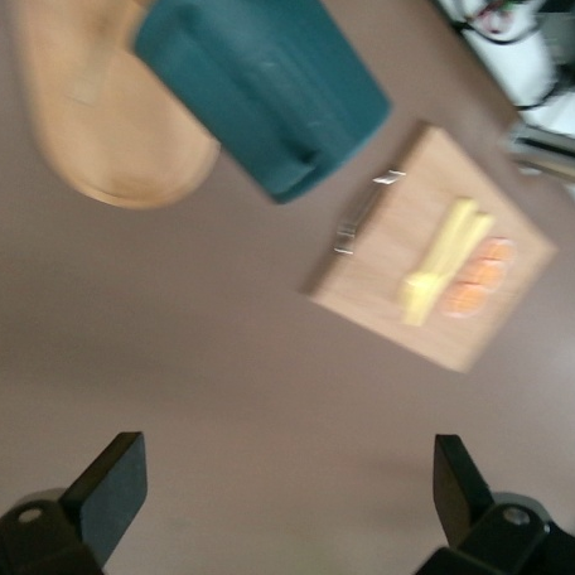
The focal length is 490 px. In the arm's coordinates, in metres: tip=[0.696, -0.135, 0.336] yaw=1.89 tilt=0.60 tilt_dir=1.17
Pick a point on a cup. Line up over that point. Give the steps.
Cup: at (266, 78)
Spot straight below the gripper: (133, 200)
Offset right in the picture ≈ 0.038 m
Offset up in the picture ≈ 0.112 m
Picture right, in the arm's axes = (cos(yaw), sin(yaw)) = (cos(1.89), sin(1.89)) = (-0.314, 0.949)
Picture up, in the arm's axes = (-sin(yaw), cos(yaw)) = (-0.949, -0.314)
Move = offset right × picture right + offset up × picture up = 0.038 × (-0.314, 0.949) + 0.112 × (-0.949, -0.314) = (-0.118, 0.001) m
Target = tip + move = (0.696, -0.135) + (-0.118, 0.001) = (0.578, -0.134) m
Length of the move = √((-0.118)² + 0.001²) = 0.118 m
Already lined up (within 0.02 m)? 0.118 ≥ 0.02, so no
